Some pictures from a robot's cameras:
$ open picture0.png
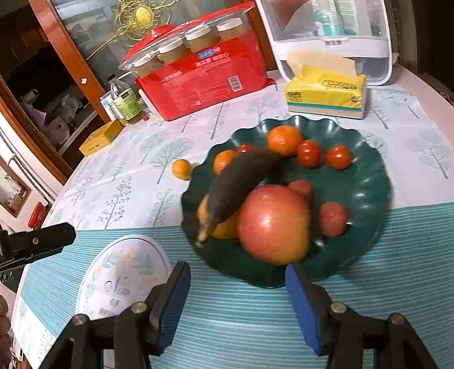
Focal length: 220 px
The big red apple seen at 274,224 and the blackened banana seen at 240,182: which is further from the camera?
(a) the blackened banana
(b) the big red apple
(a) the blackened banana
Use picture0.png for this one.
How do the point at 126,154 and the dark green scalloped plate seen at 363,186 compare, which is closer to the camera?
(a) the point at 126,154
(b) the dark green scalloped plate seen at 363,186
(b) the dark green scalloped plate seen at 363,186
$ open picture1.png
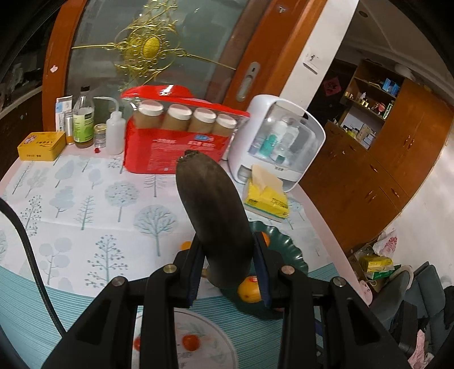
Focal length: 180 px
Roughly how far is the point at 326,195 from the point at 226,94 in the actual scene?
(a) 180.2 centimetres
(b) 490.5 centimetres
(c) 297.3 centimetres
(a) 180.2 centimetres
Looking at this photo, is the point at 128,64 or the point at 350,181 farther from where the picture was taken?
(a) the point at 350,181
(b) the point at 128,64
(a) the point at 350,181
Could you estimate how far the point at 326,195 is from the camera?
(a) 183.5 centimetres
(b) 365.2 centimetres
(a) 183.5 centimetres
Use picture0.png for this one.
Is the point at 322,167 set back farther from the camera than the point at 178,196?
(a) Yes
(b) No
(b) No
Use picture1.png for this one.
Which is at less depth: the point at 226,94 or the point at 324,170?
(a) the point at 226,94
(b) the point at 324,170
(a) the point at 226,94
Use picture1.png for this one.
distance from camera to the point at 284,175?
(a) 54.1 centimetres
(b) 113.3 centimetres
(a) 54.1 centimetres
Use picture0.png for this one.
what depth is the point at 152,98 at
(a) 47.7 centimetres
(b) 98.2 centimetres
(a) 47.7 centimetres
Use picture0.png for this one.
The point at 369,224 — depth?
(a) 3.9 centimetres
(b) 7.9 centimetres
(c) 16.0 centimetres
(c) 16.0 centimetres
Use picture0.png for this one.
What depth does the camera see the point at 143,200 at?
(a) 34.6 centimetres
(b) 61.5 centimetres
(a) 34.6 centimetres
